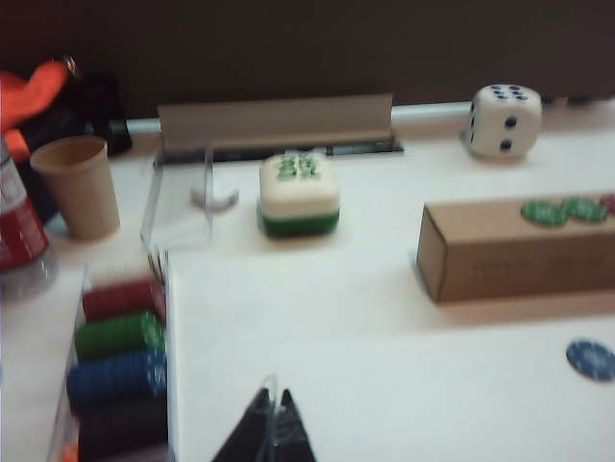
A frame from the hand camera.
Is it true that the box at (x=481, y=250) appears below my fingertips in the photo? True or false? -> False.
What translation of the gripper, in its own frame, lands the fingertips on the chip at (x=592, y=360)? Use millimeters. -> Right: 226 millimeters, down: 177 millimeters, forward: 191 millimeters.
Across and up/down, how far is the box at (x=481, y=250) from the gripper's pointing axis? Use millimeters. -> Right: 148 millimeters, down: 115 millimeters.
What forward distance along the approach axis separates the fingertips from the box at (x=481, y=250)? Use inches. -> Around 10.0 inches.
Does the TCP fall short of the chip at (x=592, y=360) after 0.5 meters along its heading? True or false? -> False.
